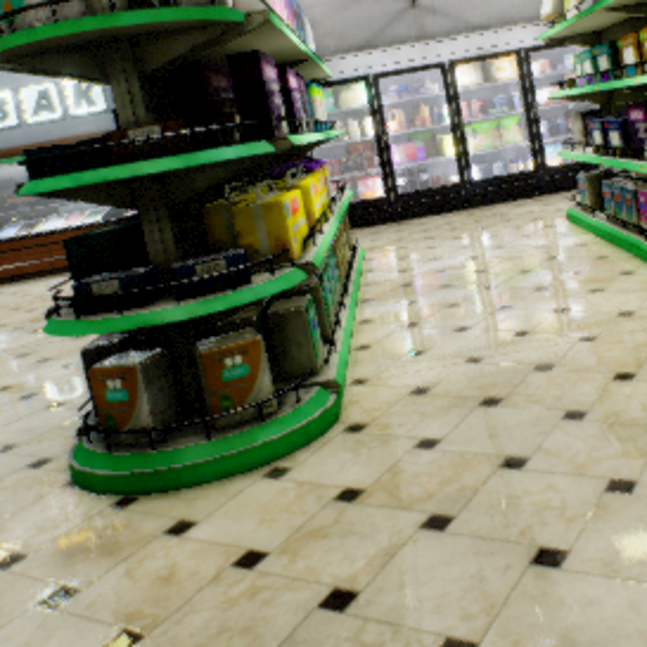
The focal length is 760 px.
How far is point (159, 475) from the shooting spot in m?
3.36

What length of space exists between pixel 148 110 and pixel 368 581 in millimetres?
2192

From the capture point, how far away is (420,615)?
2.18 m

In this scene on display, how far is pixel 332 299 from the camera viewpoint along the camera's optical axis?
196 inches

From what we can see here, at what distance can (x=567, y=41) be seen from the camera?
703 centimetres

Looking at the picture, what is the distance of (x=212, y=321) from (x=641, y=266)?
3.22 metres

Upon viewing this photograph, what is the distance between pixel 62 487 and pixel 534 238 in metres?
4.86

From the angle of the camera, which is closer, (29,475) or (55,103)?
(29,475)

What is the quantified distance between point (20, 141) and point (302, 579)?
52.7 ft

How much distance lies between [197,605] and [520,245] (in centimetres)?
512

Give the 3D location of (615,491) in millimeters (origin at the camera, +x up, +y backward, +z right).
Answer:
(-551, -2508, 978)

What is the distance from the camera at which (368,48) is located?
34.1 ft

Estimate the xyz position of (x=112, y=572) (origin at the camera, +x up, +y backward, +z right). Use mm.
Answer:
(-812, -2844, -681)

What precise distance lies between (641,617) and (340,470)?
1439 mm

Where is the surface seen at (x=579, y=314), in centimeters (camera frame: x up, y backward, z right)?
(6, -445, 156)

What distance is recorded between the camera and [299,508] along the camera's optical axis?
2.95m

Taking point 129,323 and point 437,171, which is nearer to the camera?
point 129,323

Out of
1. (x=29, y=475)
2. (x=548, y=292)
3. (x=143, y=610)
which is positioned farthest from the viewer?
(x=548, y=292)

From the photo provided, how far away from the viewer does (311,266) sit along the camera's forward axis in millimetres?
3678

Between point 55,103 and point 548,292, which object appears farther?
point 55,103

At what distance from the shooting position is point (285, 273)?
348cm

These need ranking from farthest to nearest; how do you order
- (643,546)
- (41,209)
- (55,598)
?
1. (41,209)
2. (55,598)
3. (643,546)

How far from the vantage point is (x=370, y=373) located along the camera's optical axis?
13.9ft
